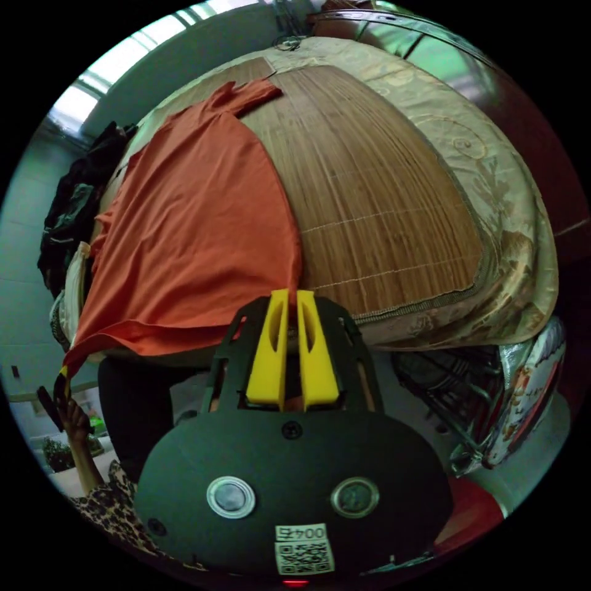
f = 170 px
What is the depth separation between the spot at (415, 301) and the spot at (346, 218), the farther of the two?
Roughly 2.4 cm.
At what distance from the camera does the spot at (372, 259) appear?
Roughly 16.2 cm.
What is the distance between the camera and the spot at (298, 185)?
Roughly 18.9 cm.
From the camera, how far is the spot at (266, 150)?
Roughly 20.8 cm.
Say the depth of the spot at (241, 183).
Roughly 20.5 cm.
